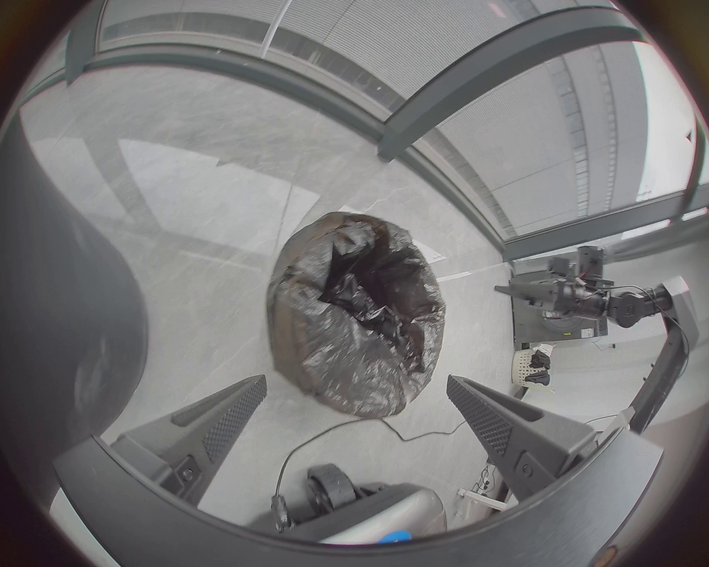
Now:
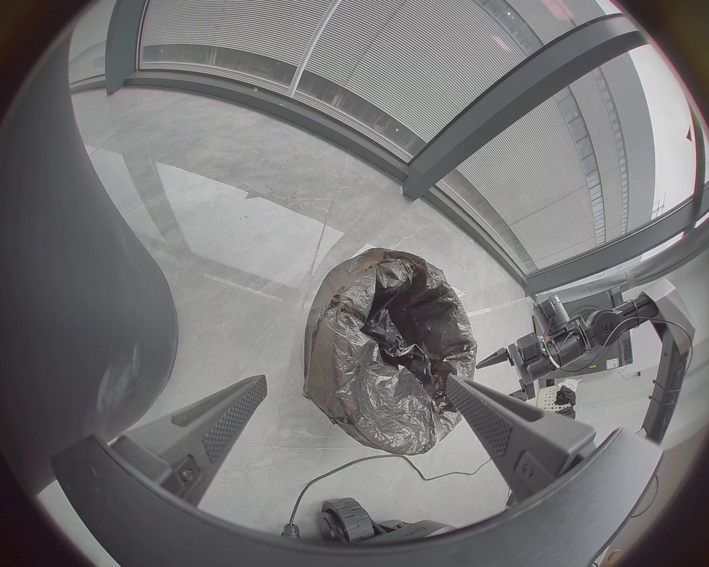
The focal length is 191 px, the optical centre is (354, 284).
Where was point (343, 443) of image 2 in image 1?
[319, 411]
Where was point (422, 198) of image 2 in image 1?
[398, 159]
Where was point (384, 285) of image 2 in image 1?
[342, 251]
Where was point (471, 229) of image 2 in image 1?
[450, 192]
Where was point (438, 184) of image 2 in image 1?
[415, 144]
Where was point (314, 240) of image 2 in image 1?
[281, 205]
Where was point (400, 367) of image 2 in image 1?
[368, 332]
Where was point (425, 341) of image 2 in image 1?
[395, 302]
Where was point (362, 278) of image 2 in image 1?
[318, 246]
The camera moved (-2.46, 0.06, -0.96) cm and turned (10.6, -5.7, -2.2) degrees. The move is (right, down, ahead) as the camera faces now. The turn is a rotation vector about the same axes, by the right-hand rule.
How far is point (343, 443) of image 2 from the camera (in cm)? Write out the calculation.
In image 1: (319, 411)
Lens distortion: too large to triangulate
Estimated depth ≈ 34.4 cm
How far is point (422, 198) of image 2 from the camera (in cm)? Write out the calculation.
In image 1: (398, 159)
Lens distortion: too large to triangulate
Estimated depth ≈ 81.5 cm
